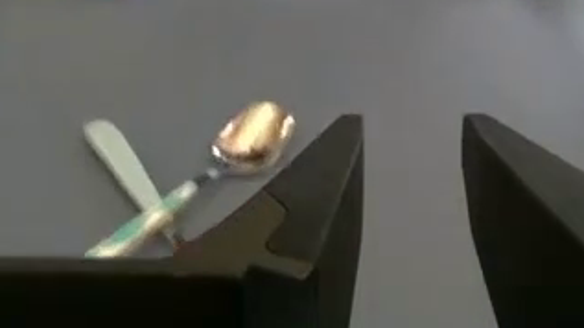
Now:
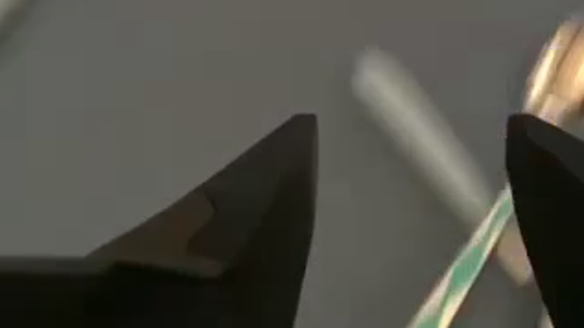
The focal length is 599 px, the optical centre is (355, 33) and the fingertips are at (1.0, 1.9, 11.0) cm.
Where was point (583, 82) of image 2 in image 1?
[247, 138]
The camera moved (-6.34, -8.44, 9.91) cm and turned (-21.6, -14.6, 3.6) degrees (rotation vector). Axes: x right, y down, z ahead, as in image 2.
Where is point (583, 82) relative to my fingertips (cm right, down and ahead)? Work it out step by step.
In image 1: (247, 138)
Lens distortion: small
Without the rotation = (247, 138) rotated by (21.6, 14.6, -3.6) degrees = (402, -90)
Parallax in x = 402 - 583 = -181 px
Pixels from centre = 402 - 355 = 47 px
Depth = (focal length × move right - pixels from centre × move ahead) / parallax = (599 × (-6.34) - 47 × 9.91) / (-181) = (-3797.66 - 465.77) / (-181) = -4263.43 / (-181) = 23.6 cm
Right of the camera = (x - centre x) × depth / focal length = (583 - 355) × 23.6 / 599 = 9.0 cm
Down from the camera = (y - centre y) × depth / focal length = (82 - 33) × 23.6 / 599 = 1.9 cm
Offset = (right, down, depth) - fingertips = (9.0, 1.9, 23.6) - (1.0, 1.9, 11.0) = (8.0, 0.0, 12.6) cm
Between the fingers? no
